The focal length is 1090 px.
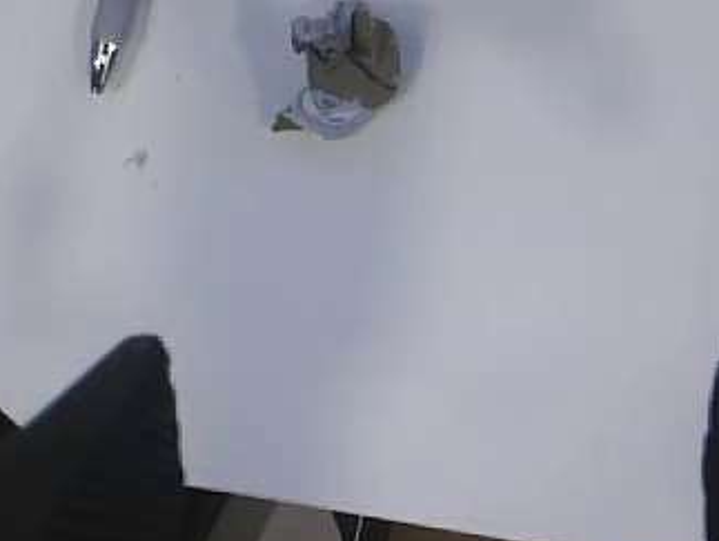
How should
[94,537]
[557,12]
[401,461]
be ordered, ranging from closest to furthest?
[94,537] < [557,12] < [401,461]

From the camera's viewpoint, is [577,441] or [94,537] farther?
[577,441]

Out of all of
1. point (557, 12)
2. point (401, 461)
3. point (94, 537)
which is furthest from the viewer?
point (401, 461)

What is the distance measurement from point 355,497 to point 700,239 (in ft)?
0.437

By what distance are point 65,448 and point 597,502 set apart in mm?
273

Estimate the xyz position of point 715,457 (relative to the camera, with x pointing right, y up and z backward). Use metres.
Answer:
(0.038, -0.020, -0.118)

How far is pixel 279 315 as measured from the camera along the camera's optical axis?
0.346 metres

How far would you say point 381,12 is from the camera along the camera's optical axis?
12.92 inches

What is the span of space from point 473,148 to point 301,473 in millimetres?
114

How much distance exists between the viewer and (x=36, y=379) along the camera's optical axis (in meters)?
0.357

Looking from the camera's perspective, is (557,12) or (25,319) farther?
(25,319)

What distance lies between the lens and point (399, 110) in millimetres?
332

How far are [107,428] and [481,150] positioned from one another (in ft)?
0.798

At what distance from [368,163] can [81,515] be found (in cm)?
24.7

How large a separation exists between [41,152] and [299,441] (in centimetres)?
12.0

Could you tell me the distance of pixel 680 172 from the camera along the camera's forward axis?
32.6 cm

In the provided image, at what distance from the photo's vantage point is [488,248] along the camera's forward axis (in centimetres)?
33.6

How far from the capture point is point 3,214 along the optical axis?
1.148 ft

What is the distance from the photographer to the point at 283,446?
353mm

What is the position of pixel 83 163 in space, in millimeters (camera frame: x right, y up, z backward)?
(-85, 33, -345)

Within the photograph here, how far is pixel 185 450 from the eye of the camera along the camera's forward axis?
356 millimetres

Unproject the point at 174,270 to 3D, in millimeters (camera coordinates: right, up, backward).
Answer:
(-57, 0, -347)
